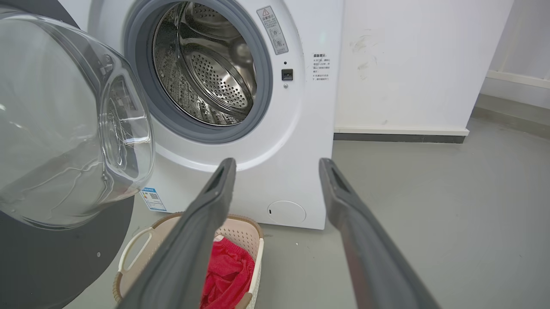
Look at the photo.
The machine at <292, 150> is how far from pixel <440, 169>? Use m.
0.743
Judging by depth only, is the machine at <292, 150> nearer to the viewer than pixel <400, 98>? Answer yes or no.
Yes
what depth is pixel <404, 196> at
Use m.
0.756
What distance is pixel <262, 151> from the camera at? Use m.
0.530
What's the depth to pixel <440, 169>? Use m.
0.853
